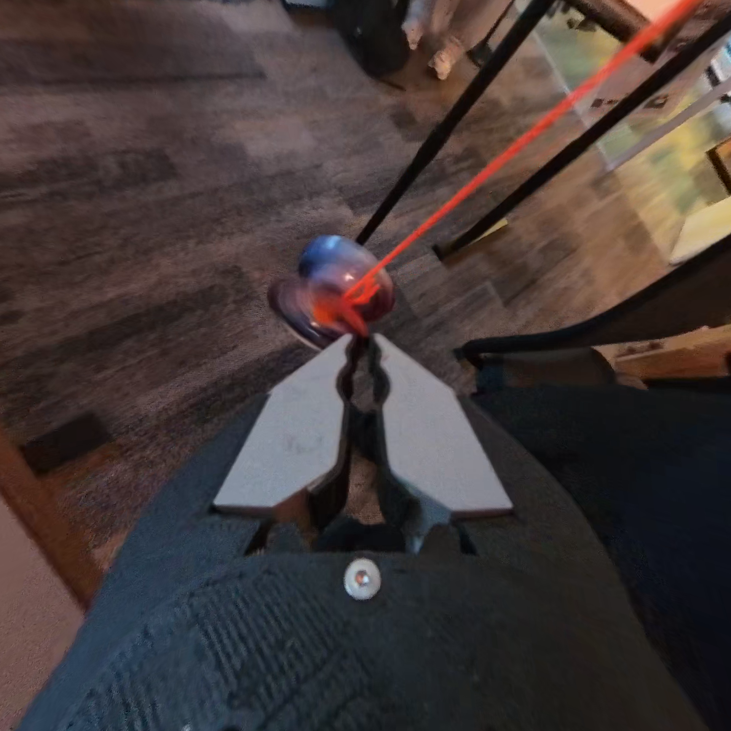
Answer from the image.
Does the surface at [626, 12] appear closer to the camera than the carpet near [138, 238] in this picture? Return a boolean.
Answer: True
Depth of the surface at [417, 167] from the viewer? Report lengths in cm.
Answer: 63.5 centimeters.
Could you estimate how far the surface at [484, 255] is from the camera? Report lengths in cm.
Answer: 148.3 centimeters.
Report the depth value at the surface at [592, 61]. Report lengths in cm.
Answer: 277.0 centimeters.
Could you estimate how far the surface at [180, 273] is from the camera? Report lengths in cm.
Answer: 87.7 centimeters.
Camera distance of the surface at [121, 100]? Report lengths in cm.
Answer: 91.3 centimeters.
